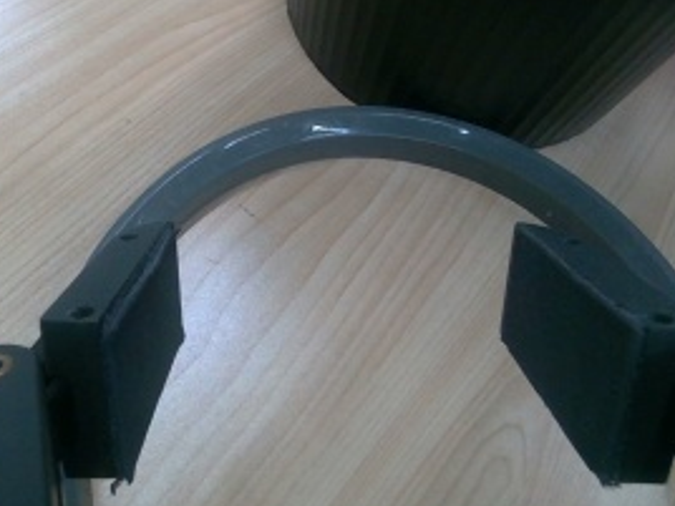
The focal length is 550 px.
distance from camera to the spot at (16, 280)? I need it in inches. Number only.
7.9

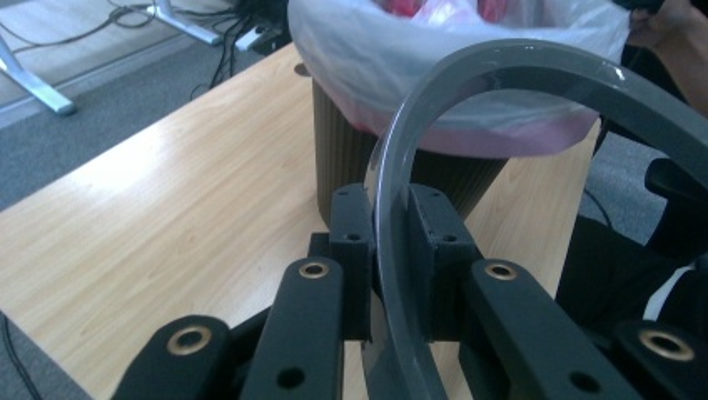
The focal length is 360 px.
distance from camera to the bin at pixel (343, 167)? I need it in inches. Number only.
14.0

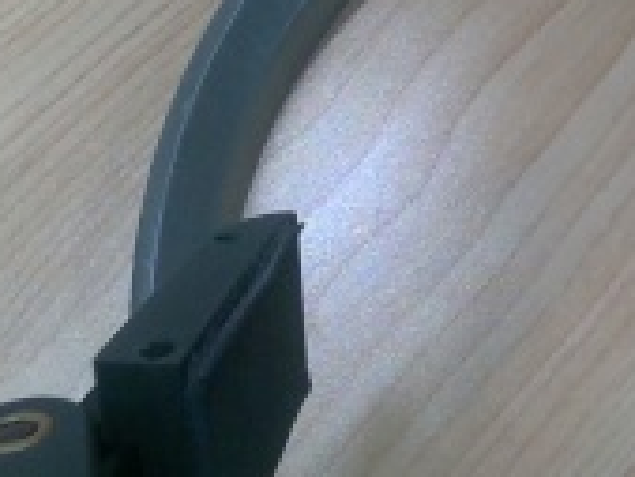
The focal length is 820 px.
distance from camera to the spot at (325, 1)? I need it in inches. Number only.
7.0

